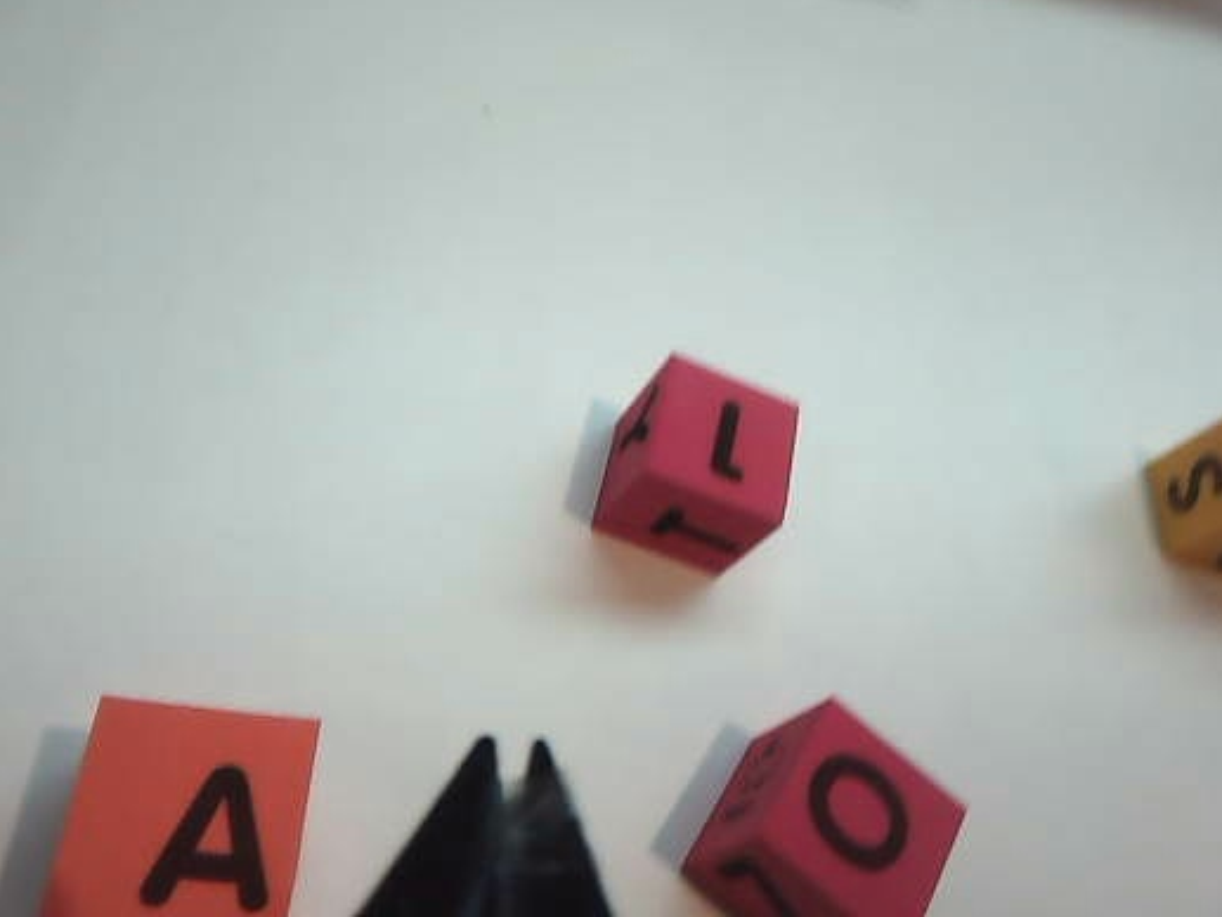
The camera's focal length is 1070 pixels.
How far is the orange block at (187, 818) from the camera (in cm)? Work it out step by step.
Real size ≈ 5.0 cm
Edges: (72, 805), (302, 831)
Size in the image = sqrt((302 - 72)^2 + (831 - 805)^2) = 231 px
Depth = focal length * real size / size in the image = 1070 * 5.0 / 231 = 23.2 cm
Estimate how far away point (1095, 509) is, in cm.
47.2
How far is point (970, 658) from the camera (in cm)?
40.4
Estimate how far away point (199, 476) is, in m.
0.338
